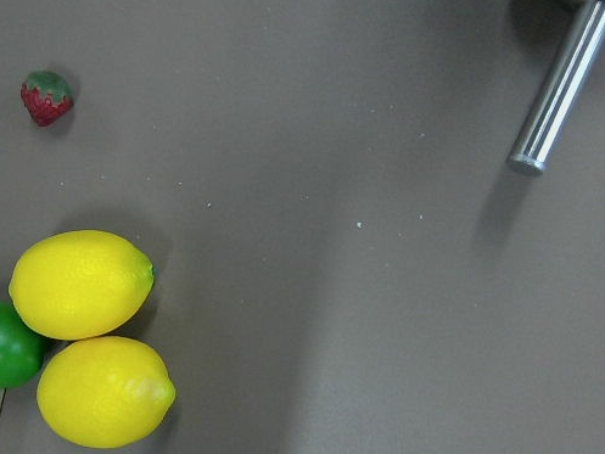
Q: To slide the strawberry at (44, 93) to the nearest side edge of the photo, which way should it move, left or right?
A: Left
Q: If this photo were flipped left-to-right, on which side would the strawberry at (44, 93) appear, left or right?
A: Right
